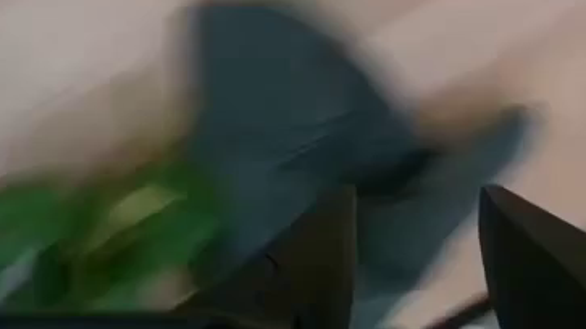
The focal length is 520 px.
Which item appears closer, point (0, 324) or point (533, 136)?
point (0, 324)

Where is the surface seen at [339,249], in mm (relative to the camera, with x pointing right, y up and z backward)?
(7, -13, -81)

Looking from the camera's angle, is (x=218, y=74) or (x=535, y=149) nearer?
(x=218, y=74)

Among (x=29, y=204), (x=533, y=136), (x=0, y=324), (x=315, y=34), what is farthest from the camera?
(x=533, y=136)

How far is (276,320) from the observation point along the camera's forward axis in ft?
0.189

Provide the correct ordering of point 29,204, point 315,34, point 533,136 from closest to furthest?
1. point 29,204
2. point 315,34
3. point 533,136

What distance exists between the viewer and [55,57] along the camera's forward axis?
24.5 cm

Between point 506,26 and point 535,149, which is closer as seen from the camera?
point 506,26

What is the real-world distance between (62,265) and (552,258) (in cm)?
20.1

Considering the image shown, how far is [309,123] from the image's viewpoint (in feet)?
0.835

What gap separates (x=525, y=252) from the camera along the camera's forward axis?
0.078 meters

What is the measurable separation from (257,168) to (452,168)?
9.9cm

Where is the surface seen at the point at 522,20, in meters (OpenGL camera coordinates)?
(0.121, 0.076, -0.258)

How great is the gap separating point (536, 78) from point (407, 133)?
0.272 ft

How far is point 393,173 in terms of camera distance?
0.266 m

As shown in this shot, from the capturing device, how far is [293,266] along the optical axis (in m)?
0.072

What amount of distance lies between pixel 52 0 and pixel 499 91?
223 millimetres

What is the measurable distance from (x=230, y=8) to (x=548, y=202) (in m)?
0.229

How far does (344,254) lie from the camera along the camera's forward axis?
86mm

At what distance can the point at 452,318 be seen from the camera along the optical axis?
35.7cm

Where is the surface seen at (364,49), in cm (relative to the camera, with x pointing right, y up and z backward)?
(3.6, 5.8, -25.8)

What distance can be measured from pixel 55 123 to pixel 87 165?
0.082ft

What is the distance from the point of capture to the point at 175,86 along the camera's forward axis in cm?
25.7
